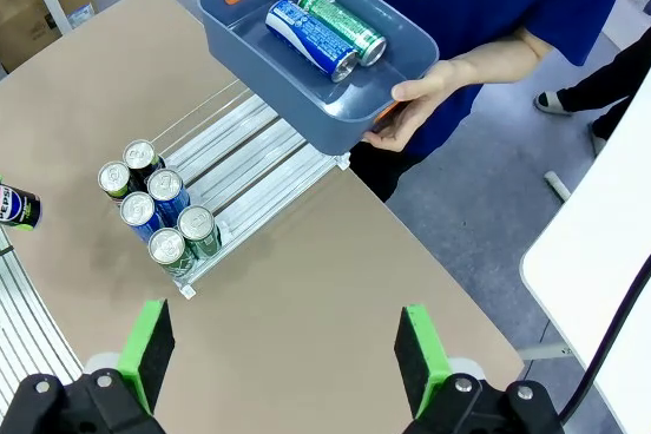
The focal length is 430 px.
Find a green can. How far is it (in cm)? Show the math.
Pixel: (198, 228)
Opposite edges: (185, 239), (215, 224)
Size in pixels = √((215 − 185)² + (239 − 224)²) = 34 px
Actual size ≈ 4.6 cm
Depth = focal length × actual size ÷ size in pixels = 430 × 4.6 ÷ 34 = 58.2 cm
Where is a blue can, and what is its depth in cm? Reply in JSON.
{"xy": [306, 33], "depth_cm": 53.5}
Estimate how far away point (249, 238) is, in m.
0.729
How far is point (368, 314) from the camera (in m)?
0.689
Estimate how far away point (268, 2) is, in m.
0.607
